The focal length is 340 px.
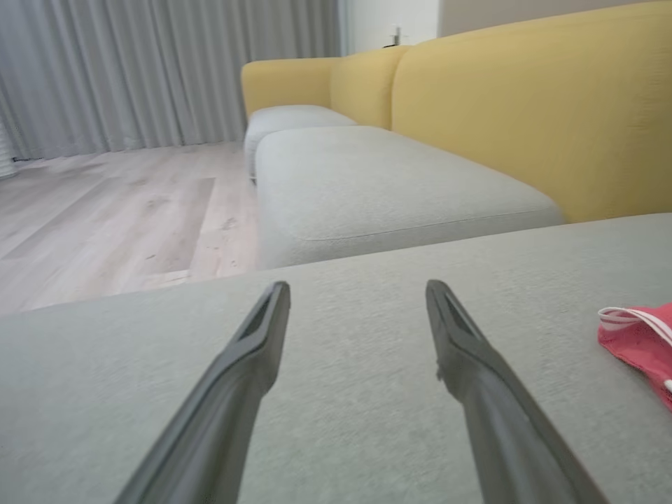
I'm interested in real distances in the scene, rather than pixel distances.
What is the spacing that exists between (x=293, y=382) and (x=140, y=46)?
3674 millimetres

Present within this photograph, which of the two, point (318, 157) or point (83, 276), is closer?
point (318, 157)

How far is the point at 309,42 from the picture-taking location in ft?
10.743

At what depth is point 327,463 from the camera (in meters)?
0.172

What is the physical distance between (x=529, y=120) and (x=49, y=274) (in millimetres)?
1535

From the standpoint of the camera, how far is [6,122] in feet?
9.666

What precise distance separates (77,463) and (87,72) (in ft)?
12.322

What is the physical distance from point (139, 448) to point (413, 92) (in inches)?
55.40

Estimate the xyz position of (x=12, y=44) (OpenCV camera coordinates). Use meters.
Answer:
(-2.553, -1.645, 2.762)

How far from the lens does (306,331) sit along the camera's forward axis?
27.0 centimetres

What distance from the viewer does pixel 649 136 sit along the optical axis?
541mm

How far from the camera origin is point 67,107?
302.9 centimetres

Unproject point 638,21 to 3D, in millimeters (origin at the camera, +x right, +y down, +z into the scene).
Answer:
(502, -387, 527)

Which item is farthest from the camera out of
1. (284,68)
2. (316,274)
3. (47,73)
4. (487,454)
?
(47,73)

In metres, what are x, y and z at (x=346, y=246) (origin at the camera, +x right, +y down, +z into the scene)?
(0.017, -0.008, 0.542)

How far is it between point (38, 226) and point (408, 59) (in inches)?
70.65

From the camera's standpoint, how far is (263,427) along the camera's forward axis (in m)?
0.195

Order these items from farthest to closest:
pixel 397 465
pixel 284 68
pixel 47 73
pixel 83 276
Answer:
pixel 47 73
pixel 284 68
pixel 83 276
pixel 397 465

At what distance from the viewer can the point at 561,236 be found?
15.93 inches

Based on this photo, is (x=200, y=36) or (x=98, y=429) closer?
(x=98, y=429)

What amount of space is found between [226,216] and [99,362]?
1.403 meters

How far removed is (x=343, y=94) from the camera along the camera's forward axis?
2209 millimetres

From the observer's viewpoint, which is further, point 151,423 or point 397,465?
point 151,423
